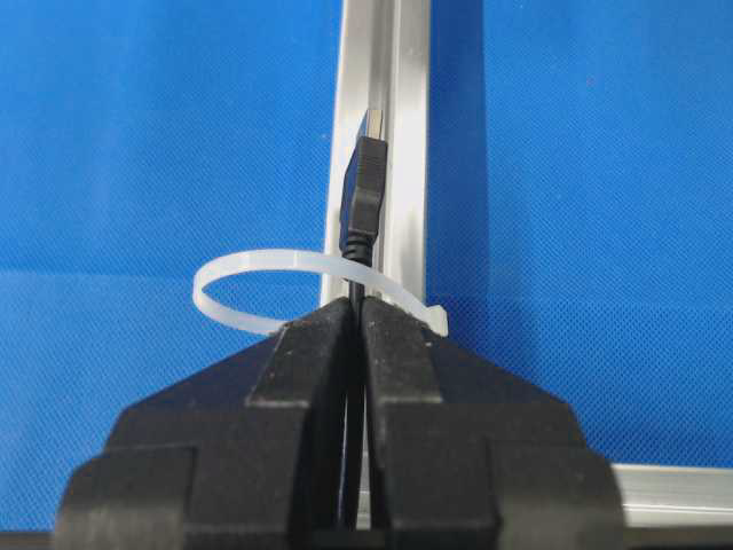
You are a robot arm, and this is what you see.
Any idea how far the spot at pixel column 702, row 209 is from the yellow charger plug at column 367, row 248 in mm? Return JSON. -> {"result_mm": null}
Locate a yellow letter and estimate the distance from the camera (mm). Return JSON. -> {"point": null, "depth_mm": null}
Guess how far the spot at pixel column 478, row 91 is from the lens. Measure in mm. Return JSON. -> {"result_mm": 279}
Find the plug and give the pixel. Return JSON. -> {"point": [367, 182]}
